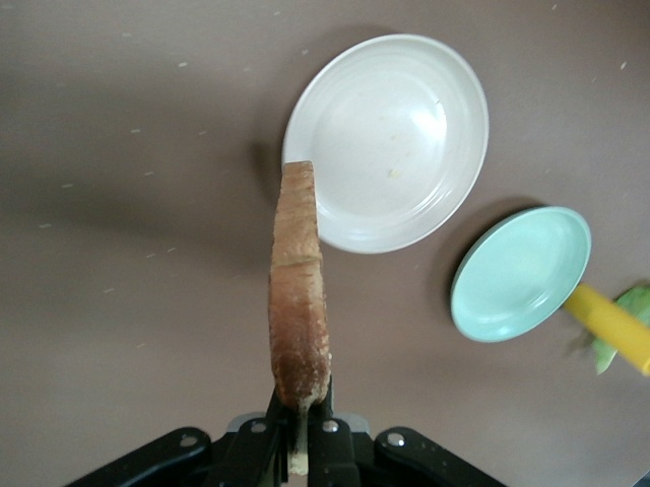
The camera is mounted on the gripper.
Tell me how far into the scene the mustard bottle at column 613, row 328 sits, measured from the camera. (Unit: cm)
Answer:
roughly 51.3 cm
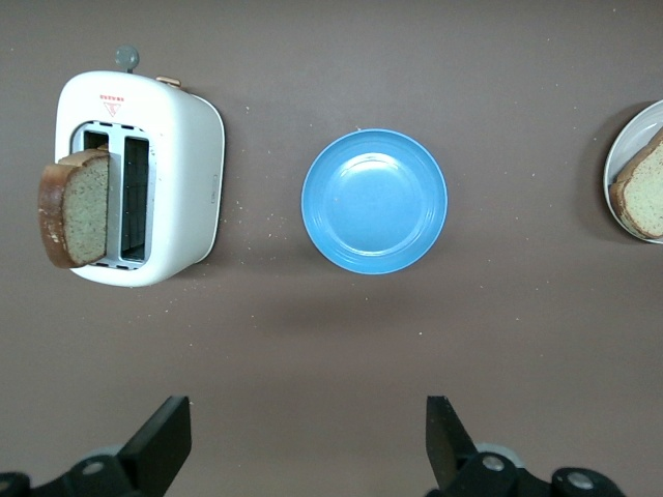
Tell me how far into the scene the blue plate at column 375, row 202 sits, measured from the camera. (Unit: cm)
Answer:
roughly 56.6 cm
